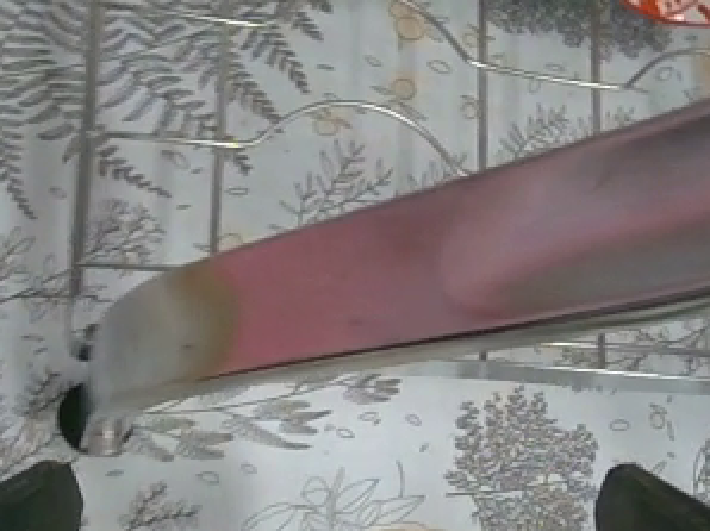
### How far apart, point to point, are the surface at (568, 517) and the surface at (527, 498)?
Roughly 1.7 cm

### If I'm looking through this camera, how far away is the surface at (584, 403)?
Roughly 33.5 cm

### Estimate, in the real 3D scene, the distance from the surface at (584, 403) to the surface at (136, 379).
Roughly 22.1 cm

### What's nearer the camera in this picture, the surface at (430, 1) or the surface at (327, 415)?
The surface at (327, 415)

